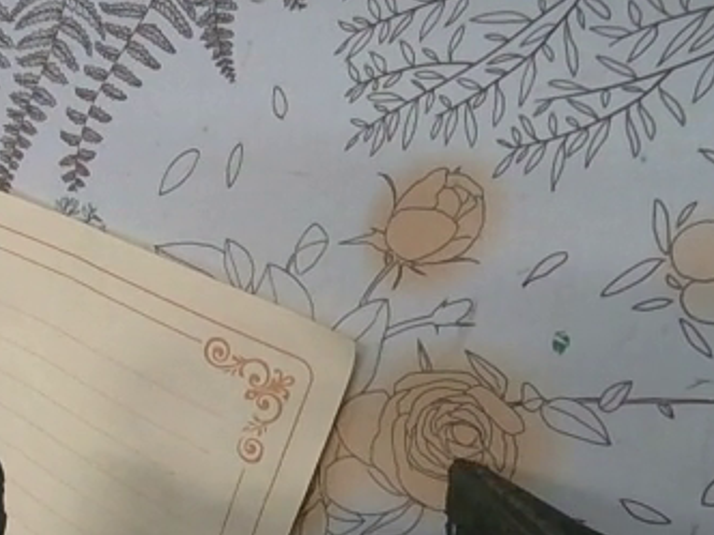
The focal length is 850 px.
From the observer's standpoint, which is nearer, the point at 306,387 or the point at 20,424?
the point at 306,387

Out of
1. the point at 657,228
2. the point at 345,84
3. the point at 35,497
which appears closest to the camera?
the point at 657,228

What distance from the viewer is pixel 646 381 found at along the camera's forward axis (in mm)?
145

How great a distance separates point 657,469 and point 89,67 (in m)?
0.141

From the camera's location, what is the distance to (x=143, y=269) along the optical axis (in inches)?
7.09

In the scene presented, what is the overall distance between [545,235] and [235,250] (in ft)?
0.198

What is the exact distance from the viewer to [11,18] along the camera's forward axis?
197mm

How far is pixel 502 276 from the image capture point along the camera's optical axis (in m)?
0.154

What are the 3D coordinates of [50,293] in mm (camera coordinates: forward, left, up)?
(189, 71, -6)

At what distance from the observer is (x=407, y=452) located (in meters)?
0.158

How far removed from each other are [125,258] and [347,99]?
0.059 meters

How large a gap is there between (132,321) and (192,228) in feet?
0.081

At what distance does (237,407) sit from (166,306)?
0.027 meters

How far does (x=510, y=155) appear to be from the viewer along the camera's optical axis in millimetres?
155

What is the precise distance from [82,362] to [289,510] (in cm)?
5.9

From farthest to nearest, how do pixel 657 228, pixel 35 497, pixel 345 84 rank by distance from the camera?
1. pixel 35 497
2. pixel 345 84
3. pixel 657 228

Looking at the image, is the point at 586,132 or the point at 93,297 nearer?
the point at 586,132

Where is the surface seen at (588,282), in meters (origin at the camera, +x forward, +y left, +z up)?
(0.149, -0.038, -0.003)

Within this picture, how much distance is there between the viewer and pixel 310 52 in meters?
0.169

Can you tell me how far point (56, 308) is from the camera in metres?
0.188

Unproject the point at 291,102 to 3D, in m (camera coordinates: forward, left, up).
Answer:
(0.170, 0.013, 0.032)

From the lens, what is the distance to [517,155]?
154mm
